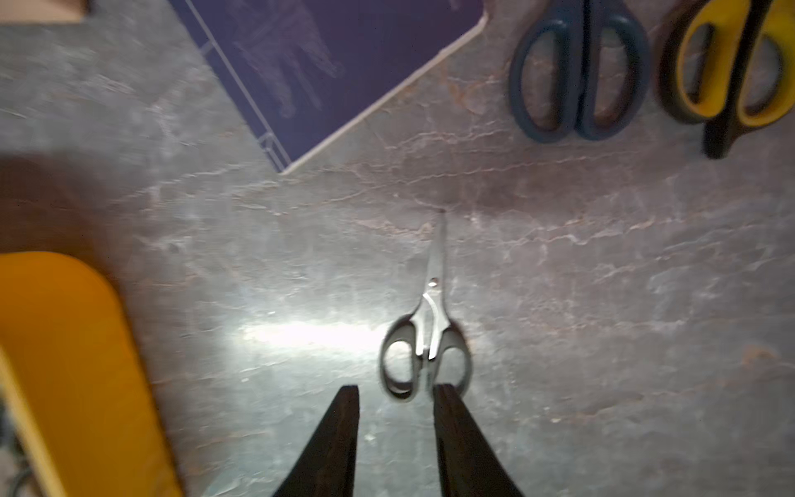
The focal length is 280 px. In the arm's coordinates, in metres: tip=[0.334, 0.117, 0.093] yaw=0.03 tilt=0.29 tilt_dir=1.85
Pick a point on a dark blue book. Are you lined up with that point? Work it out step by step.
Dark blue book: pixel (326, 64)
Going straight down, the gripper lands at: (403, 304)
Gap right in the image ≈ -0.041 m
Gap up in the image ≈ 0.126 m
Image right, in the arm's axes = (cos(yaw), sin(yaw)) = (cos(0.03), sin(0.03)) = (1.000, 0.030)
Image up, in the arm's axes = (-sin(yaw), cos(yaw)) = (-0.030, 1.000)
Move = gap right × image right + gap up × image up = -0.041 × (1.000, 0.030) + 0.126 × (-0.030, 1.000) = (-0.045, 0.125) m
New position = tip + move = (0.334, 0.117) + (-0.045, 0.125) = (0.289, 0.242) m
Length of the move = √((-0.045)² + 0.125²) = 0.133 m
Lined up (within 0.02 m)? 0.133 ≥ 0.02, so no
